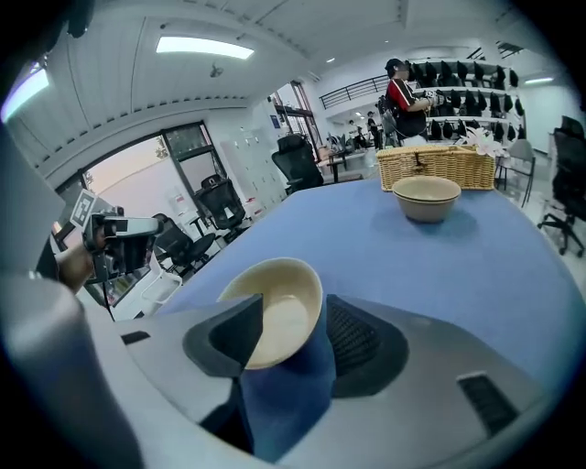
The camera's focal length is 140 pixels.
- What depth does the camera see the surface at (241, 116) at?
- 2.84 m
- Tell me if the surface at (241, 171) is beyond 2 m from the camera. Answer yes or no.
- yes
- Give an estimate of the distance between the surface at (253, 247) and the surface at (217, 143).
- 3.35 m
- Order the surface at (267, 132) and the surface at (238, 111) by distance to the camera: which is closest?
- the surface at (238, 111)
